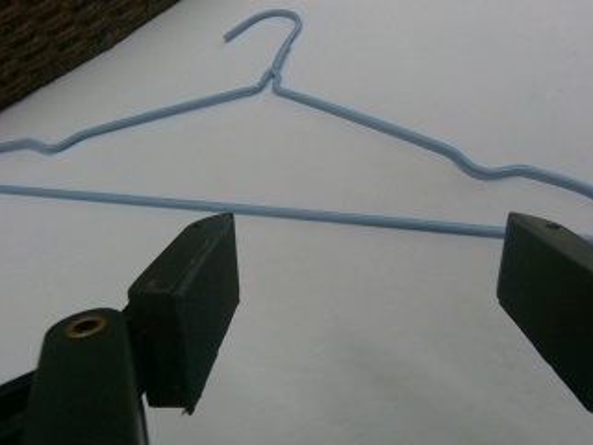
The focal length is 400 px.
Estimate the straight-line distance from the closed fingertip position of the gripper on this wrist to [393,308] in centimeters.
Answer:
7.2

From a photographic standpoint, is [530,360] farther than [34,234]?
No

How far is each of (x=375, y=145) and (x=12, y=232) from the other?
0.712 ft

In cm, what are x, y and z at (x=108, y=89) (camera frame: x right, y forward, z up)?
(-14.0, 31.4, 10.0)

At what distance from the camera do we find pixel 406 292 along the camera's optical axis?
6.90 inches

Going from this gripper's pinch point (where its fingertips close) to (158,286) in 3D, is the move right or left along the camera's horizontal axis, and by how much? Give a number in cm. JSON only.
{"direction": "left", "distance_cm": 4.1}

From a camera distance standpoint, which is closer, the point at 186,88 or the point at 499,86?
the point at 499,86

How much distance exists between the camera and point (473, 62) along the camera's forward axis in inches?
9.92

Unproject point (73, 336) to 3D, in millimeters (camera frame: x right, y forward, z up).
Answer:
(-34, 65, -18)

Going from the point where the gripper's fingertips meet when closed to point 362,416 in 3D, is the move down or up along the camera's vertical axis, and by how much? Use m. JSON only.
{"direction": "down", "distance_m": 0.066}

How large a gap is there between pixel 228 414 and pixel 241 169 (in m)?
0.131

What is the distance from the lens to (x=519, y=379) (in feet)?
0.478

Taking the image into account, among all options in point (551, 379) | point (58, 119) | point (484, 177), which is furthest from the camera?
point (58, 119)

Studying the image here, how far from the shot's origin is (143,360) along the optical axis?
0.230ft

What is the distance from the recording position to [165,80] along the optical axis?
0.306 m

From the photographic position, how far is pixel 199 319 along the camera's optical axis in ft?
0.245

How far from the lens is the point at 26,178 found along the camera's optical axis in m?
0.272

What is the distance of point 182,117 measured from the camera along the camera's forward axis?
10.88 inches

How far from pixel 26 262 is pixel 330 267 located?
0.169 m

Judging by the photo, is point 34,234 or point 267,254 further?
point 34,234

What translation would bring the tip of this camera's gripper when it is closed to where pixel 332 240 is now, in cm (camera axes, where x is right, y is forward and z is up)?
(0.0, 8.8, 0.0)

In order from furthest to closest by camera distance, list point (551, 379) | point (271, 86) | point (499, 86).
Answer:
point (271, 86)
point (499, 86)
point (551, 379)

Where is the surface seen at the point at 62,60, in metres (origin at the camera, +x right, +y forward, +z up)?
(-0.182, 0.329, 0.127)

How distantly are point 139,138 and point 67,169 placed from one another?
0.160 feet

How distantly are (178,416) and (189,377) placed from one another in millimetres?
113

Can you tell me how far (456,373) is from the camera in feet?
0.498

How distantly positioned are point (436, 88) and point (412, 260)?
0.124m
